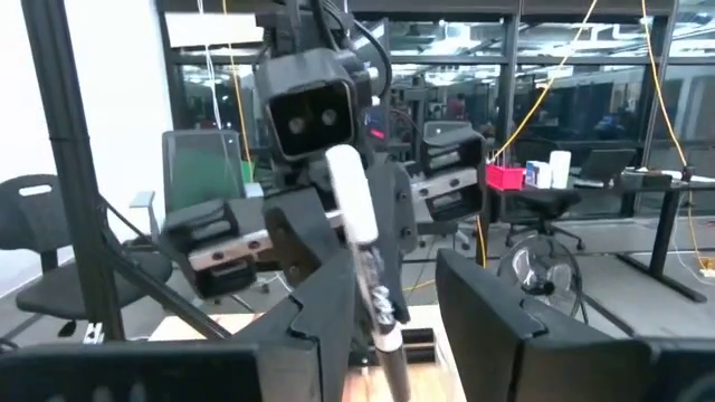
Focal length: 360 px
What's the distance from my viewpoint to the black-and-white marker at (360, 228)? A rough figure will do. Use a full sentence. Seen from the camera, the black-and-white marker at (360, 228) lies at a depth of 12 centimeters.
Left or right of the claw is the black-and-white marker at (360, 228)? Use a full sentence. Relative to the gripper, the black-and-white marker at (360, 228) is on the left.
